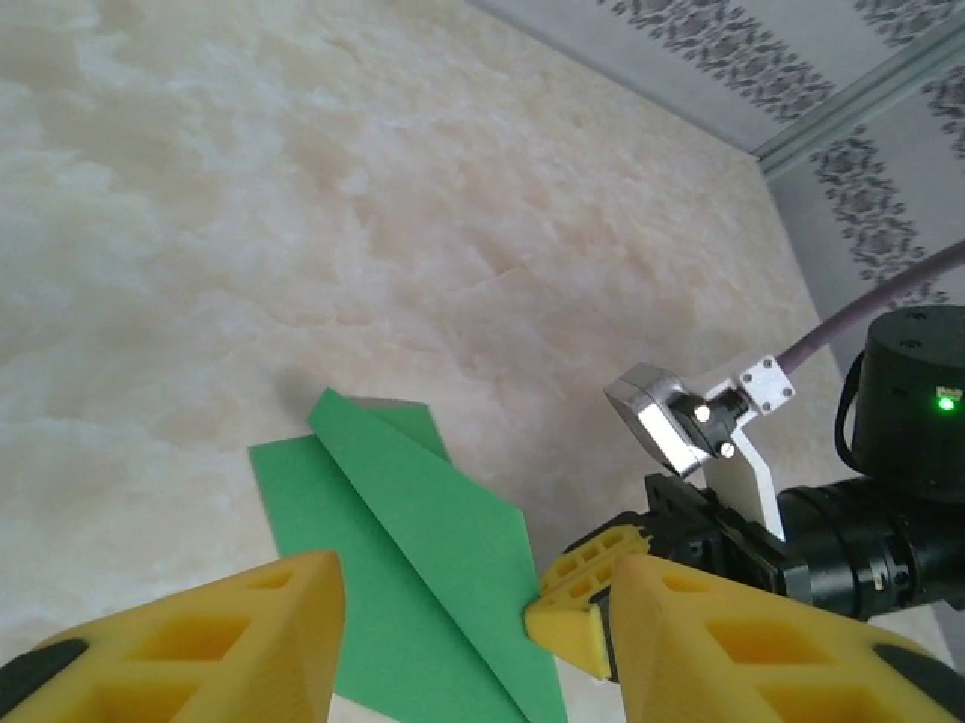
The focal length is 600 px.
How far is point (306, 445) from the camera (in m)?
0.266
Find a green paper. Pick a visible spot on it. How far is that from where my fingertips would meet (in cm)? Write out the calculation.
Where the fingertips would meet: pixel (477, 582), depth ≈ 9.4 cm
Green paper: pixel (457, 533), depth ≈ 25.2 cm
Ahead = object depth - fingertip depth = 25.2 - 9.4 = 15.8 cm
Right of the fingertips ≈ -0.7 cm
Down from the fingertips ≈ 3.7 cm
Distance = √(ahead² + right² + down²) = √(15.8² + (-0.7)² + 3.7²) = 16.2 cm
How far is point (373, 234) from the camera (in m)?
0.336
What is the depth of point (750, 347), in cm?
56.0
